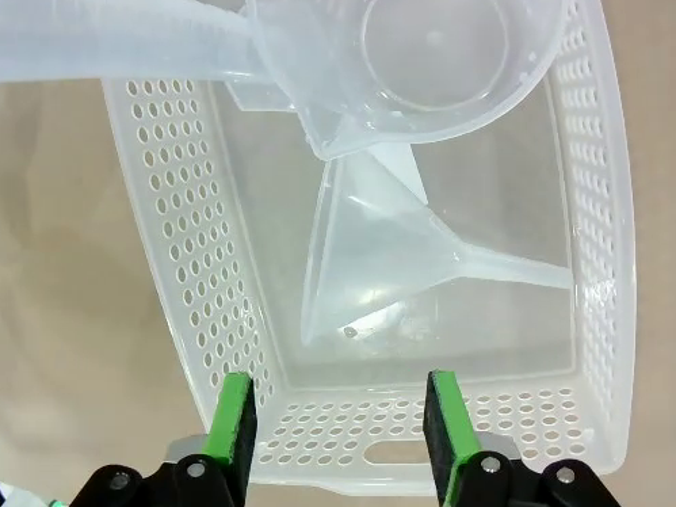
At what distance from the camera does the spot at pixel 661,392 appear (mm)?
254 millimetres
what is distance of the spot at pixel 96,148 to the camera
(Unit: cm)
30.9 centimetres
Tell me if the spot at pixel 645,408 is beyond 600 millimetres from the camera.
No
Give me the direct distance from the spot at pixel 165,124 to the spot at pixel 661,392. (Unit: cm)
33.2 centimetres
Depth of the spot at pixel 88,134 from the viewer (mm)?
308 millimetres
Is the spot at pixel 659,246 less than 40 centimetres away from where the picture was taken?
Yes
